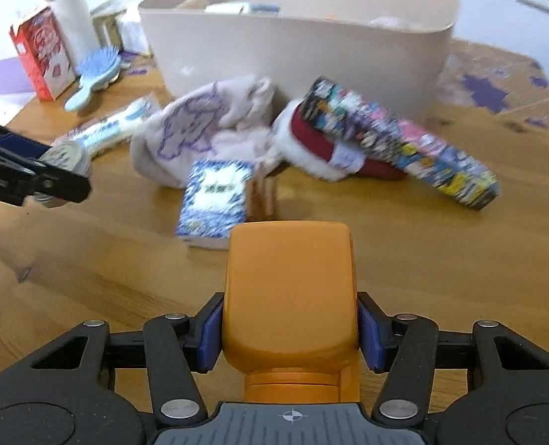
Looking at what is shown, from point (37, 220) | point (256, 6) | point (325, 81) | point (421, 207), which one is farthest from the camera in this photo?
point (256, 6)

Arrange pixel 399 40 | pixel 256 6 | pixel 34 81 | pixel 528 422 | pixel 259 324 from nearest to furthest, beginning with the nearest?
pixel 528 422, pixel 259 324, pixel 399 40, pixel 256 6, pixel 34 81

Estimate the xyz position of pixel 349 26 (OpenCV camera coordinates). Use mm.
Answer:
(50, -133, 222)

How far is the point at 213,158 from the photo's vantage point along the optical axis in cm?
28.7

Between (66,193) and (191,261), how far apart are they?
0.100 m

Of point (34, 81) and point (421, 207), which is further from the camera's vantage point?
point (34, 81)

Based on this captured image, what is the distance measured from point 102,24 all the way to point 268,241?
515mm

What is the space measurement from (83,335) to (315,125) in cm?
21.3

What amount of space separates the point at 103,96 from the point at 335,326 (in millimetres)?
442

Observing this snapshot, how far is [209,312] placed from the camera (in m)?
0.112

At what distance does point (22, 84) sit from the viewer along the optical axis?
0.650 meters

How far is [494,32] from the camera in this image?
422 mm

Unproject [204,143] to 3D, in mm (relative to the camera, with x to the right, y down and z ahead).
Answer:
(-57, -63, 288)

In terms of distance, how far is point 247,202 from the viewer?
0.808 feet

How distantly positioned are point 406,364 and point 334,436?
0.094 feet

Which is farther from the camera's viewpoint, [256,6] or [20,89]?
[20,89]

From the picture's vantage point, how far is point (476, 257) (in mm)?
238

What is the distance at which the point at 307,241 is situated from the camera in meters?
0.126

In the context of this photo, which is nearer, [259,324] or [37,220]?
[259,324]

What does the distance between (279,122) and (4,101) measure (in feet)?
2.220

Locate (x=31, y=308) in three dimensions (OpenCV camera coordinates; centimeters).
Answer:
(-19.5, 6.9, 24.4)

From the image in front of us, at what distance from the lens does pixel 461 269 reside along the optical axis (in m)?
0.234

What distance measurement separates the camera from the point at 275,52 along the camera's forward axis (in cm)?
26.4
